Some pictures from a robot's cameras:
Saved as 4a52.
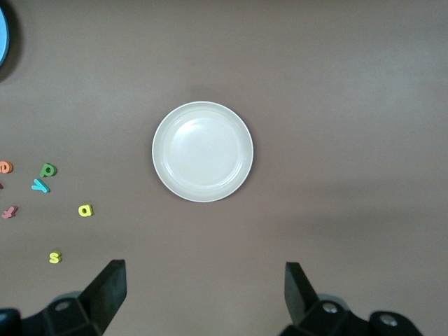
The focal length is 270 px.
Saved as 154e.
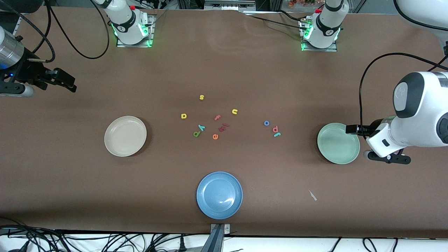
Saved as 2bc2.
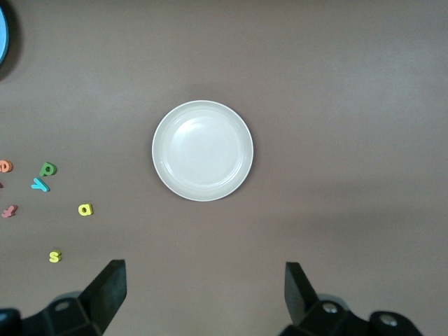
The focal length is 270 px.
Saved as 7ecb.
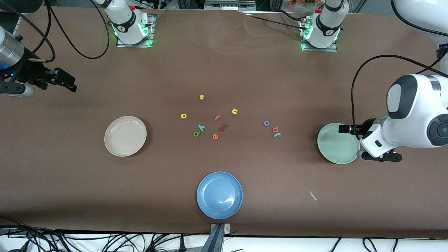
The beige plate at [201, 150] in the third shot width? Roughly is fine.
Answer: The beige plate at [201, 150] in the third shot measures 20 cm across.
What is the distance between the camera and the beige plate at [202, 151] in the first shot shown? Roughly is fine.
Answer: From where the picture was taken, the beige plate at [202, 151] in the first shot shown is about 55 cm away.
